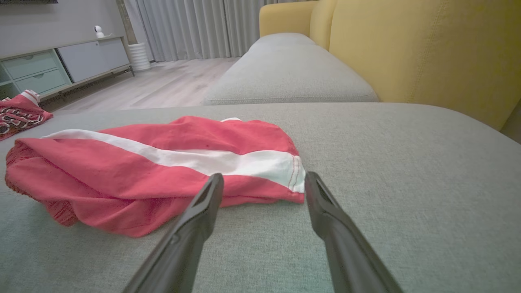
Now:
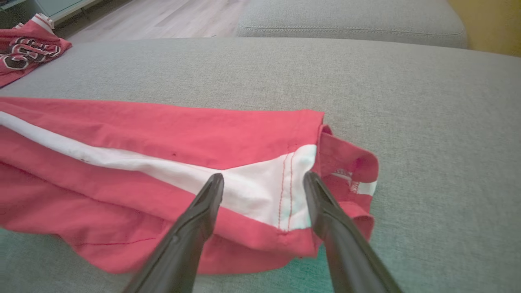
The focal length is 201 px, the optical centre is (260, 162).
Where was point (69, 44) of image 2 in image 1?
[50, 115]
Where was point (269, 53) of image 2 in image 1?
[227, 112]
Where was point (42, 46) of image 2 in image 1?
[26, 115]
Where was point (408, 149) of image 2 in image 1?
[326, 160]
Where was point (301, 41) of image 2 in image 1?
[251, 104]
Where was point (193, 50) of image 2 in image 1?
[166, 114]
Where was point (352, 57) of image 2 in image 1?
[287, 111]
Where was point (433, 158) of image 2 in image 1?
[344, 164]
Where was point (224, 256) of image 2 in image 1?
hidden
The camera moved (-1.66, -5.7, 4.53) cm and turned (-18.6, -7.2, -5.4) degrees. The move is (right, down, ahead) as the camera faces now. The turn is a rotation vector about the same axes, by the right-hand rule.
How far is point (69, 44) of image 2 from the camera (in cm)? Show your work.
Match in image 1: (50, 115)
Lens distortion: too large to triangulate
Depth by eye ≈ 44.6 cm
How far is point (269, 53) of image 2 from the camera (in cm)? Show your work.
Match in image 1: (227, 112)
Lens distortion: small
With the camera's turn undone = (227, 112) rotated by (18.6, 7.2, 5.4) degrees = (259, 33)
Shift in y = 33 − 53 = -20 px
Pixels from centre = 33 − 162 = -129 px
Depth = (focal length × move down − pixels from centre × move ahead) ÷ shift = (201 × (-5.7) − (-129) × 4.53) ÷ (-20) = (-1145.7 − (-584.37)) ÷ (-20) = -561.33 ÷ (-20) = 28.1 cm
